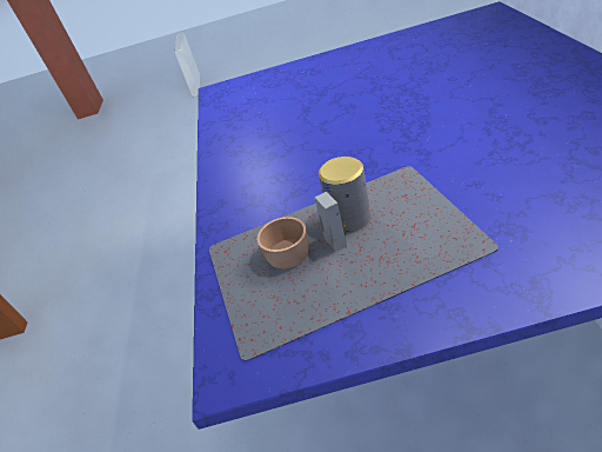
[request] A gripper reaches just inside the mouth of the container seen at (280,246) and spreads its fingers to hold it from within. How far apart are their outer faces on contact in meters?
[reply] 0.07 m
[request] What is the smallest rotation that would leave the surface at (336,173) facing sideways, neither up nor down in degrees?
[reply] 90 degrees
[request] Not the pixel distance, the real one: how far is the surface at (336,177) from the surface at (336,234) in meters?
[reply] 0.09 m
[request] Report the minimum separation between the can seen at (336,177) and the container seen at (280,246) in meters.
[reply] 0.05 m
